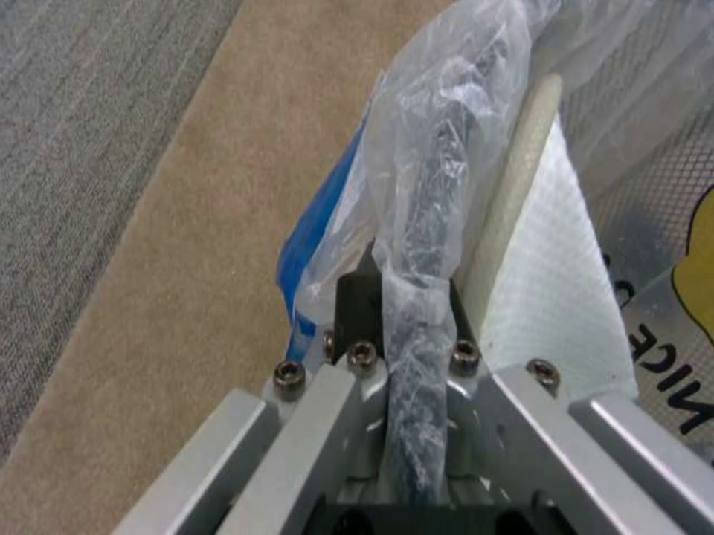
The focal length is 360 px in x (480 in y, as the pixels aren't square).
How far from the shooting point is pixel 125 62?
55.9cm

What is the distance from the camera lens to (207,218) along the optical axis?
47.1 centimetres

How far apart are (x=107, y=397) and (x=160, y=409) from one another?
57mm

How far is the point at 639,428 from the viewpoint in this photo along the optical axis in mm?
73

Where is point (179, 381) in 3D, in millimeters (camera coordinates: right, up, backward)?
(-196, -91, -395)

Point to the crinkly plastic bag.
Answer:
(439, 186)

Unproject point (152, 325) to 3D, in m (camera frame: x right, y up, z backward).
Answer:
(-0.237, -0.046, -0.414)

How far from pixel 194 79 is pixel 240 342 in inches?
13.40

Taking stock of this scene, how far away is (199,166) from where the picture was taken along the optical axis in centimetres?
49.9

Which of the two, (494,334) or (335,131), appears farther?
(335,131)

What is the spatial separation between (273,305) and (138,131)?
288 millimetres

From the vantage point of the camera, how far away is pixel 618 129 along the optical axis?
0.541 ft

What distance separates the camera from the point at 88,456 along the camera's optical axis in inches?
14.16

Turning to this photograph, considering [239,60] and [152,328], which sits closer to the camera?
[152,328]

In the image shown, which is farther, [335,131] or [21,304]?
[335,131]

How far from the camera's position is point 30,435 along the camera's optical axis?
1.181 feet

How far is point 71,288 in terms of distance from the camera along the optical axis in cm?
42.1

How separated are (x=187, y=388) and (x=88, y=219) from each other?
223mm
